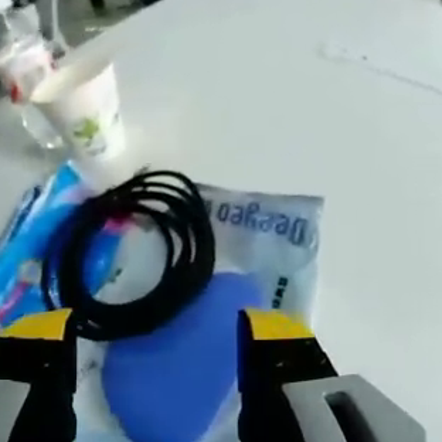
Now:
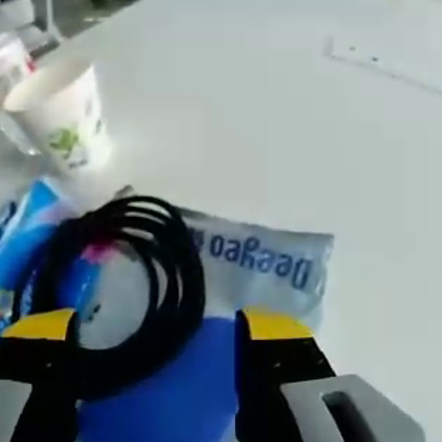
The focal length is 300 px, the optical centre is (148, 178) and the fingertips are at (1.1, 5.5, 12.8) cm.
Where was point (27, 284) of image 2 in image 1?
[53, 255]
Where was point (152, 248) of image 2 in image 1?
[168, 218]
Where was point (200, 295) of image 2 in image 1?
[211, 255]
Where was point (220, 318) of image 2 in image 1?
[227, 272]
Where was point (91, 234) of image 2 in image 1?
[110, 210]
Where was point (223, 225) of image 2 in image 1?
[228, 195]
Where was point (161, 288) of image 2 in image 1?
[176, 251]
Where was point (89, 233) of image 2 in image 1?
[109, 209]
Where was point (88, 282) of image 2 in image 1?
[109, 250]
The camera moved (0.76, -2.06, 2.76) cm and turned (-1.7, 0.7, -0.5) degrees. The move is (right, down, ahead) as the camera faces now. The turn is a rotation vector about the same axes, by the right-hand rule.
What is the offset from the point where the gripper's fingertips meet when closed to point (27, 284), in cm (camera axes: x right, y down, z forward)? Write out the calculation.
In image 1: (53, 255)
Lens distortion: too large to triangulate
Depth ≈ 16.6 cm
Right of the camera ≈ -7.4 cm
Down from the camera ≈ 6.5 cm
From the fingertips = (right, down, depth) - fingertips = (-7.4, 6.5, 16.6) - (1.1, 5.5, 12.8) = (-8.5, 1.0, 3.8) cm
Would closing now pinch that exact spot? no
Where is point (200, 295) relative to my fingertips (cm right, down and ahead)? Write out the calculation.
In image 1: (211, 255)
Lens distortion: too large to triangulate
Depth ≈ 13.3 cm
Right of the camera ≈ 2.5 cm
Down from the camera ≈ 5.5 cm
From the fingertips = (right, down, depth) - fingertips = (2.5, 5.5, 13.3) - (1.1, 5.5, 12.8) = (1.4, 0.0, 0.5) cm
Would closing now pinch that exact spot? maybe
